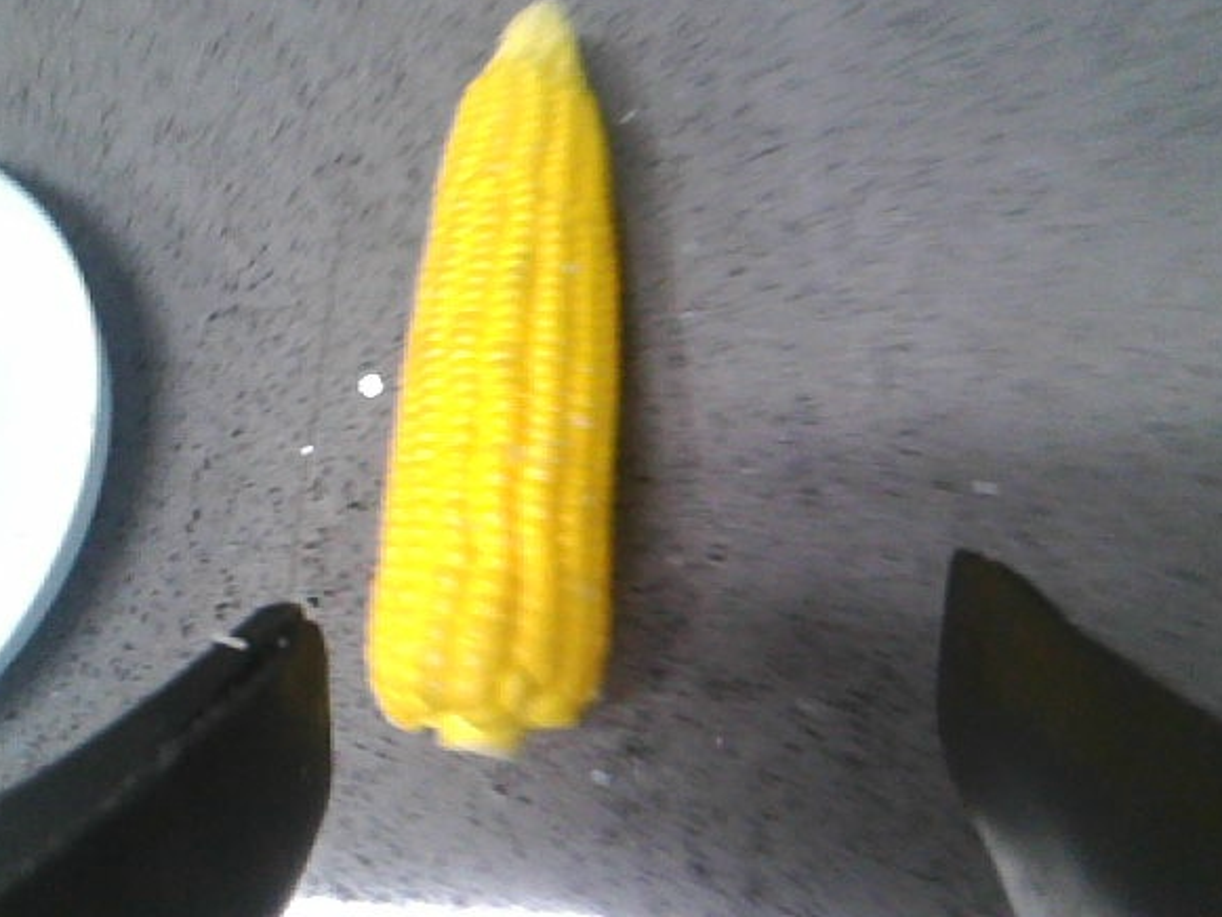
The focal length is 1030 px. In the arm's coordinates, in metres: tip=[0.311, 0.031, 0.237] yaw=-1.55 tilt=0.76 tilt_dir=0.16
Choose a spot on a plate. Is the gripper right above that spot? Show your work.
Plate: pixel (30, 375)
Where the gripper would land: (719, 745)
Error right in the picture ≈ -0.173 m
Error up in the picture ≈ 0.094 m
Picture right, in the arm's axes = (cos(yaw), sin(yaw)) = (cos(-1.55), sin(-1.55)) = (0.021, -1.000)
Picture up, in the arm's axes = (-sin(yaw), cos(yaw)) = (1.000, 0.021)
Move = error right × picture right + error up × picture up = -0.173 × (0.021, -1.000) + 0.094 × (1.000, 0.021) = (0.090, 0.175) m
New position = tip + move = (0.311, 0.031) + (0.090, 0.175) = (0.401, 0.206) m
Distance to move = √(0.090² + 0.175²) = 0.197 m
Lined up (within 0.02 m)? 0.197 ≥ 0.02, so no
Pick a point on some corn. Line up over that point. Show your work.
Corn: pixel (489, 606)
Where the gripper would land: (719, 745)
Error right in the picture ≈ -0.039 m
Error up in the picture ≈ 0.022 m
Picture right, in the arm's axes = (cos(yaw), sin(yaw)) = (cos(-1.55), sin(-1.55)) = (0.021, -1.000)
Picture up, in the arm's axes = (-sin(yaw), cos(yaw)) = (1.000, 0.021)
Move = error right × picture right + error up × picture up = -0.039 × (0.021, -1.000) + 0.022 × (1.000, 0.021) = (0.021, 0.039) m
New position = tip + move = (0.311, 0.031) + (0.021, 0.039) = (0.332, 0.070) m
Distance to move = √(0.021² + 0.039²) = 0.044 m
Lined up before moving (within 0.02 m)? 0.044 ≥ 0.02, so no
